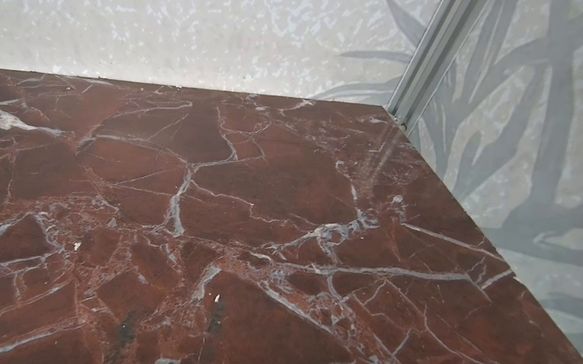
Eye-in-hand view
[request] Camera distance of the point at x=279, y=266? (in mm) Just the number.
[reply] 232
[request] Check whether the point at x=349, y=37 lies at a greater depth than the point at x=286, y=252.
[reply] yes
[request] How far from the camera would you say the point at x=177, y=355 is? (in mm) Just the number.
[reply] 163
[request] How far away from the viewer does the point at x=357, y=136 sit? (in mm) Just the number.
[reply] 404
